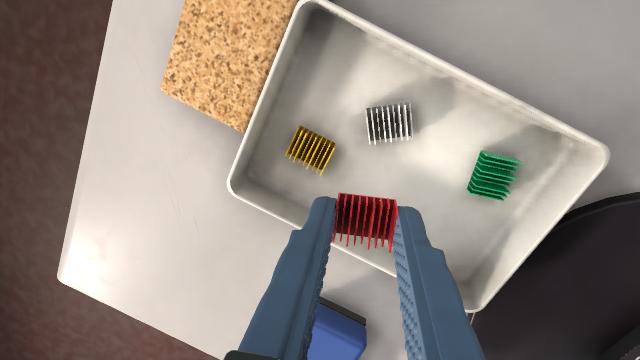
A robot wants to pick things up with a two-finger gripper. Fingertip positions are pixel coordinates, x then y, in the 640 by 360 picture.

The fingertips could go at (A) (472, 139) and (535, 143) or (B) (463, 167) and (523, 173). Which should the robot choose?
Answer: B

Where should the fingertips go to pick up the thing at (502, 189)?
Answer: [[479, 203], [505, 143]]

